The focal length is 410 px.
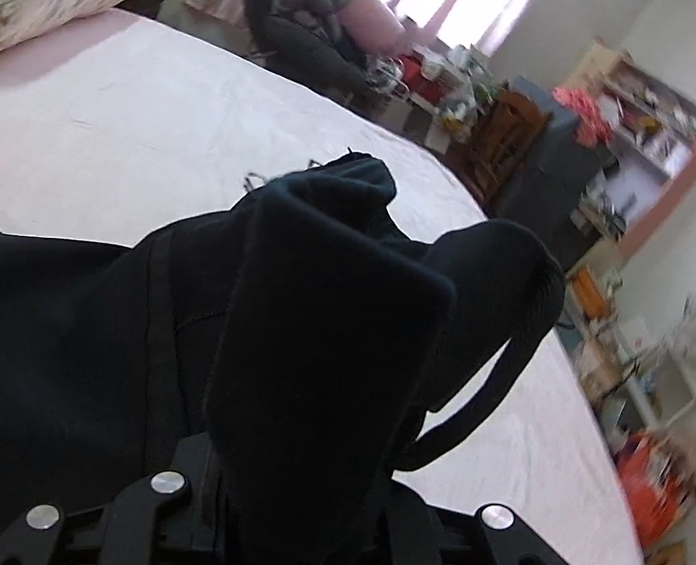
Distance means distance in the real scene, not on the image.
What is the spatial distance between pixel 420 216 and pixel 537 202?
124.6cm

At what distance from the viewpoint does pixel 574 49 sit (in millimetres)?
2306

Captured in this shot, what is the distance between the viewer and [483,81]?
205.1 cm

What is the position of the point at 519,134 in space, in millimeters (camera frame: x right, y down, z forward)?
(804, -668, 1687)

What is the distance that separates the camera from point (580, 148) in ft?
5.167

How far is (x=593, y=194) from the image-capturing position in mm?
2217

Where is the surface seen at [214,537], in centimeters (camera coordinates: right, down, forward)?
(-2.3, 4.8, 6.4)

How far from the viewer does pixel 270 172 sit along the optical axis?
54.7cm

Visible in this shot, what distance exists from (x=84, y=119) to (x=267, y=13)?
1147 millimetres

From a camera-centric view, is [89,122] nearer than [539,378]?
Yes

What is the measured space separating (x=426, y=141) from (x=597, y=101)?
4.789ft

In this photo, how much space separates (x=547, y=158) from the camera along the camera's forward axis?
5.279 feet

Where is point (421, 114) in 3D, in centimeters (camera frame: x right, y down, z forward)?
(40.9, -87.1, 202.3)

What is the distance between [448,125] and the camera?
1961 millimetres

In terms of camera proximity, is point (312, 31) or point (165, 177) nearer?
point (165, 177)

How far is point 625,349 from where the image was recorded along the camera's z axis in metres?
1.726

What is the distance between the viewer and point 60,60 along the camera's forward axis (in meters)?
0.448

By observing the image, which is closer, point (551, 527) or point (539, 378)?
point (551, 527)

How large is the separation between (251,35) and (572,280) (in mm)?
1987

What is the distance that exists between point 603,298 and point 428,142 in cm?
122.8

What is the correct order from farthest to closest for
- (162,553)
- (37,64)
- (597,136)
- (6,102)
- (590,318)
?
(590,318) → (597,136) → (37,64) → (6,102) → (162,553)

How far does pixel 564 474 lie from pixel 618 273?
77.15 inches

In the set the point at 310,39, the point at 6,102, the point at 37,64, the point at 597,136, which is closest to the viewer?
the point at 6,102
